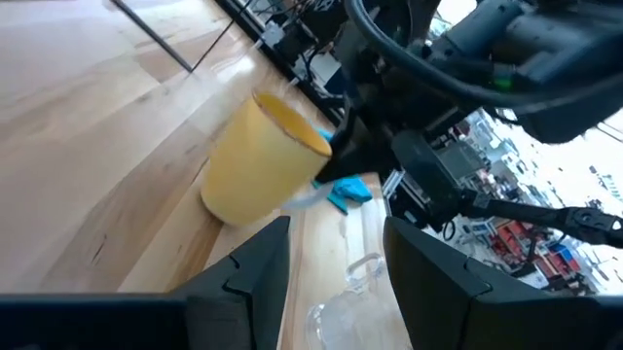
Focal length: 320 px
Prompt: Estimate the distance from the camera to the orange mug near 259,159. Round it.
Response: 10 in

Prompt: For the surface at 442,192 and the surface at 566,277, which is farther from the camera?
Response: the surface at 566,277

Prompt: how far apart the orange mug near 259,159 and the surface at 241,267
Round it.
Response: 7 in

Prompt: Compute the norm of the vector from the surface at 75,72 to the surface at 102,227. Round it.
Response: 6 in

Prompt: What is the distance between the camera and the surface at 241,267? Round it.
Response: 3 in

